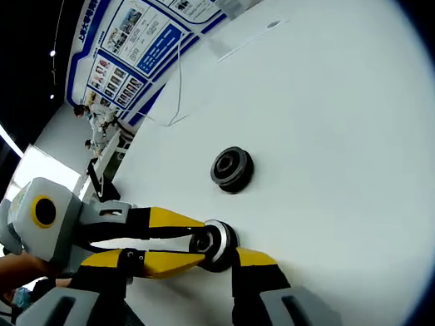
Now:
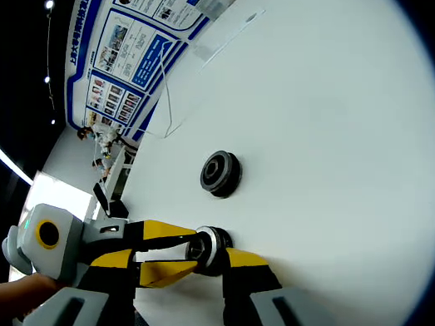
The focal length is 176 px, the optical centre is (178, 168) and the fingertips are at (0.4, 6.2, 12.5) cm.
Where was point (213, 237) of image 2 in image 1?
[223, 232]
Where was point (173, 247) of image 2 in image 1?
[175, 238]
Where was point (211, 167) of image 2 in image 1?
[224, 162]
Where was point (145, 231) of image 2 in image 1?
[151, 218]
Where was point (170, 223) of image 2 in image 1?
[178, 213]
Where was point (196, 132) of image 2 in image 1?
[206, 125]
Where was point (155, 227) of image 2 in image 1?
[163, 215]
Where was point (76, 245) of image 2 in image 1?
[71, 226]
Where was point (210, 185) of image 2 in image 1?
[221, 178]
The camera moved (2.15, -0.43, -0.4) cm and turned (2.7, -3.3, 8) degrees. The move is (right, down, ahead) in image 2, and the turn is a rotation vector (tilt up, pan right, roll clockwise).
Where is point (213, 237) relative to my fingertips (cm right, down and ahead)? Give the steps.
Same point in image 1: (223, 232)
Lens distortion: small
With the camera's turn undone = (223, 232) rotated by (-2.7, 3.3, -8) degrees = (244, 235)
Shift in x = 244 - 213 = 31 px
Pixels from centre = 244 - 178 = 66 px
Depth = (focal length * move right - pixels from centre * move ahead) / shift = (176 * 2.15 - 66 * (-0.4)) / 31 = (378.4 - (-26.4)) / 31 = 404.8 / 31 = 13.1 cm
Right of the camera ≈ 2.8 cm
Down from the camera ≈ 5.5 cm
From the fingertips = (right, down, depth) - fingertips = (2.8, 5.5, 13.1) - (0.4, 6.2, 12.5) = (2.4, -0.7, 0.6) cm
If I closed now, would that point be between the fingertips? maybe
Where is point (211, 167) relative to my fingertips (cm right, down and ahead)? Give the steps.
Same point in image 1: (224, 162)
Lens distortion: small
With the camera's turn undone = (224, 162) rotated by (-2.7, 3.3, -8) degrees = (234, 163)
Shift in x = 234 - 211 = 23 px
Pixels from centre = 234 - 178 = 56 px
Depth = (focal length * move right - pixels from centre * move ahead) / shift = (176 * 2.15 - 56 * (-0.4)) / 23 = (378.4 - (-22.4)) / 23 = 400.8 / 23 = 17.4 cm
Right of the camera = (x - centre x) * depth / focal length = (211 - 178) * 17.4 / 176 = 3.3 cm
Down from the camera = (y - centre y) * depth / focal length = (167 - 168) * 17.4 / 176 = -0.1 cm
From the fingertips = (right, down, depth) - fingertips = (3.3, -0.1, 17.4) - (0.4, 6.2, 12.5) = (2.9, -6.3, 4.9) cm
If I closed now, would that point be between the fingertips? no
